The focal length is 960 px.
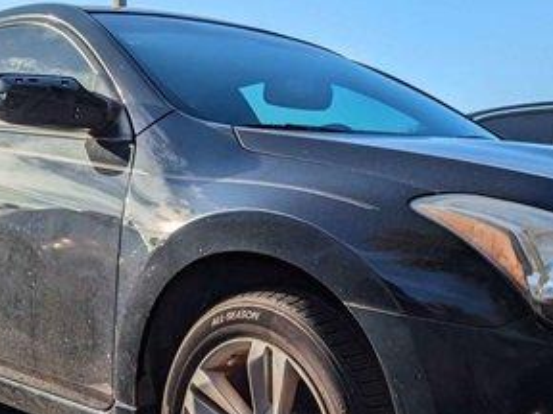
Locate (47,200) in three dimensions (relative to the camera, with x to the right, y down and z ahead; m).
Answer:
(-0.68, -0.02, 2.91)

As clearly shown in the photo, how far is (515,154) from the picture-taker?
2517mm

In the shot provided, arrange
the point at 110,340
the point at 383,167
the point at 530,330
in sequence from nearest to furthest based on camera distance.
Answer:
1. the point at 530,330
2. the point at 383,167
3. the point at 110,340

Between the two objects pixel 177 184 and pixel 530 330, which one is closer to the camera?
pixel 530 330

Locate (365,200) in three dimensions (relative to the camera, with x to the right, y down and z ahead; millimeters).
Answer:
(201, -15, 2154)

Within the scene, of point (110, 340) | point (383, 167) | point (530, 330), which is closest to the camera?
point (530, 330)

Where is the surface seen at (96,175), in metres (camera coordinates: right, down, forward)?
(-0.51, -0.09, 2.80)

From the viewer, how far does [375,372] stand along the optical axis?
2.02 metres

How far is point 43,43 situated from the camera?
3.39 meters

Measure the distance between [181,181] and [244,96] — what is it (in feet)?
1.87

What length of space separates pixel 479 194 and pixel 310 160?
0.46 metres

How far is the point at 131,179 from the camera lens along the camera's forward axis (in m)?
2.68

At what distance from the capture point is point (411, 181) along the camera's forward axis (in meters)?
2.16

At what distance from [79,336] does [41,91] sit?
2.26ft

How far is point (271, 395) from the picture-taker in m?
2.23

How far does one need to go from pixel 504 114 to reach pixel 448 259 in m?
4.81

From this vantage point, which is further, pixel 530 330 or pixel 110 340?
pixel 110 340

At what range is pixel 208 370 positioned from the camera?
2.39 meters

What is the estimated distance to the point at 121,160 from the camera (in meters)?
2.74

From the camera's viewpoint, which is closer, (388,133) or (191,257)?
(191,257)

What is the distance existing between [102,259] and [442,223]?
3.54 ft

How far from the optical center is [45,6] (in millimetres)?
3475

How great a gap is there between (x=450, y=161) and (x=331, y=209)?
1.00 ft
